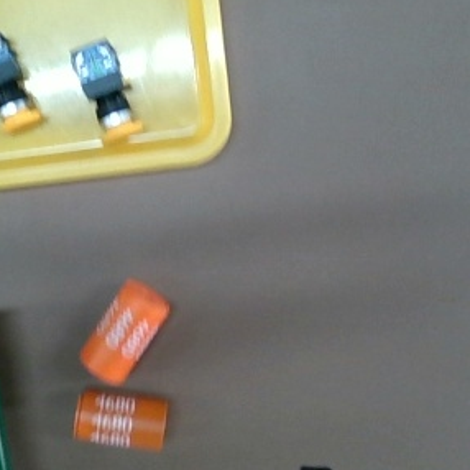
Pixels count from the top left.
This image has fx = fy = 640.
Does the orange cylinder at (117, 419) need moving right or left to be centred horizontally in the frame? right
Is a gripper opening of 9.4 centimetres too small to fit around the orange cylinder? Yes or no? no
